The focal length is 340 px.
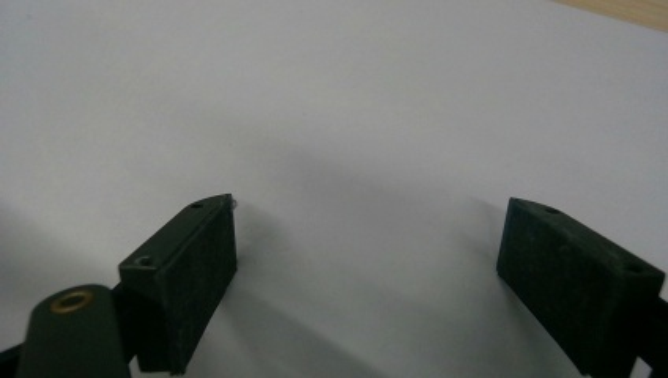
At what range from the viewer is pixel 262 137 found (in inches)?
4.92

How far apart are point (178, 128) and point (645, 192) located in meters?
0.166

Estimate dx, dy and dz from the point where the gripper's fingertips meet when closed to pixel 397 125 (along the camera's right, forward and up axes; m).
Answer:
(0.015, 0.017, 0.031)

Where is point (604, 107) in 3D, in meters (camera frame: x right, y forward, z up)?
(0.109, 0.136, 0.033)

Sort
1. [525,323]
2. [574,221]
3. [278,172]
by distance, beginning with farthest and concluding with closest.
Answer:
[278,172]
[525,323]
[574,221]

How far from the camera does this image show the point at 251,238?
0.346 feet

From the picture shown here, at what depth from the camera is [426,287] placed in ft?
0.326

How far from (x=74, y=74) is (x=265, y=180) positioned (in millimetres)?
96

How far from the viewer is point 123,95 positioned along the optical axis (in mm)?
134

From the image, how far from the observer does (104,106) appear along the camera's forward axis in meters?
0.131

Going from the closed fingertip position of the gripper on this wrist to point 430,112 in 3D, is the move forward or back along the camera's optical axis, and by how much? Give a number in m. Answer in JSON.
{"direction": "forward", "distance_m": 0.021}

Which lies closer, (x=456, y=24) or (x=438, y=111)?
(x=438, y=111)

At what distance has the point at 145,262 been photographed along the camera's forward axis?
0.056 metres

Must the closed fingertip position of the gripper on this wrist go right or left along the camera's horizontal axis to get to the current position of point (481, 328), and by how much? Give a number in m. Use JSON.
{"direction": "right", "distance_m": 0.032}

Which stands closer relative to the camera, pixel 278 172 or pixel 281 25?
pixel 278 172

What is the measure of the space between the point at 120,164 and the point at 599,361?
139 millimetres

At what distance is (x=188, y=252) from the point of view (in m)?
0.063

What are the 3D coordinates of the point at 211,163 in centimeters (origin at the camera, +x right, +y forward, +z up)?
(-4.2, 11.9, 0.9)

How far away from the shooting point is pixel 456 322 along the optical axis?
95 mm

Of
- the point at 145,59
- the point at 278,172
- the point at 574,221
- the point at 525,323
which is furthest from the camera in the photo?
the point at 145,59

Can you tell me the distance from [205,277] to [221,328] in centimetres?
3.0

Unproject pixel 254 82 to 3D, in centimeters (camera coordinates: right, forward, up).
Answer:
(-3.2, 13.9, 4.3)

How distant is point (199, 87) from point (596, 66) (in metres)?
0.169

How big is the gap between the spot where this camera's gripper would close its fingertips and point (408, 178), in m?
0.020

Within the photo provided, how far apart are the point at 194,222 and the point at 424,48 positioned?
0.128m

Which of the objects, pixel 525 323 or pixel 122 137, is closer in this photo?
pixel 525 323

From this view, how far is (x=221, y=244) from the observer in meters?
0.079
